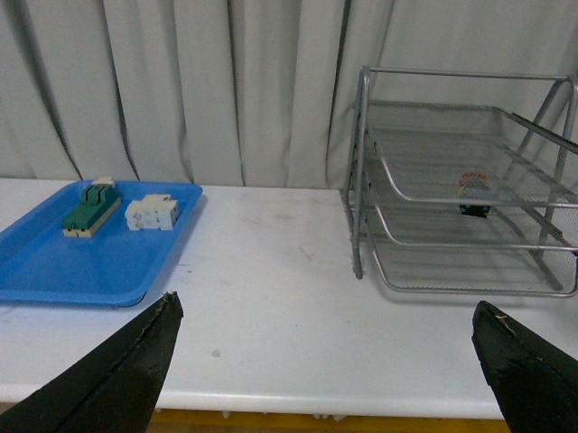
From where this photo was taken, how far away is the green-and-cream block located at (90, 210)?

612mm.

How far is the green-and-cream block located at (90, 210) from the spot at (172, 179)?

171mm.

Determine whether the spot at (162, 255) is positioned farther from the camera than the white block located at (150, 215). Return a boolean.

False

